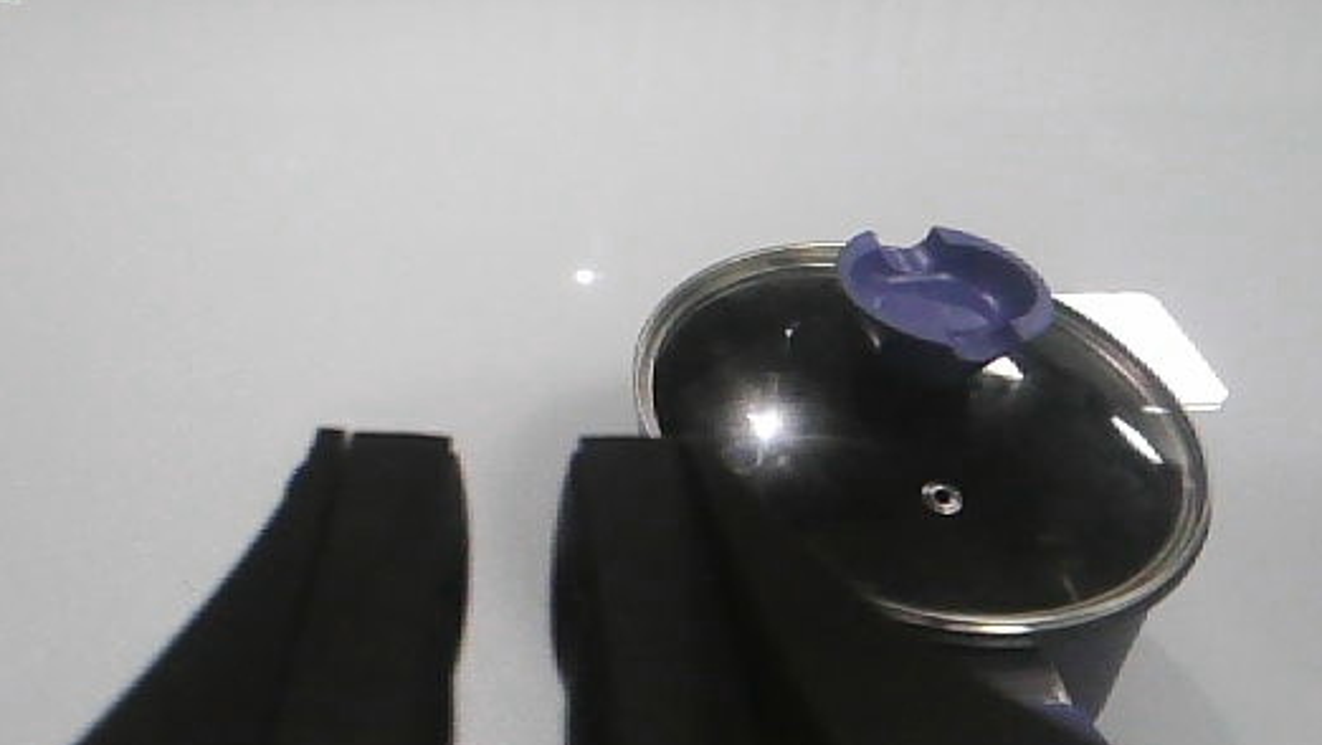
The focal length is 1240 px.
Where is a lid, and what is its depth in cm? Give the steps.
Pixel: (1019, 497)
Endpoints: (719, 263), (1161, 595)
Span in pixels = sqrt((1161 - 719)^2 + (595 - 263)^2) = 553 px
Real span ≈ 17.0 cm
Distance from the camera = focal length * real span / span in pixels = 1240 * 17.0 / 553 = 38.1 cm
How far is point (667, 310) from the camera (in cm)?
42.5
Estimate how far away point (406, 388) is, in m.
0.516
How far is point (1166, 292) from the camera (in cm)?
58.5
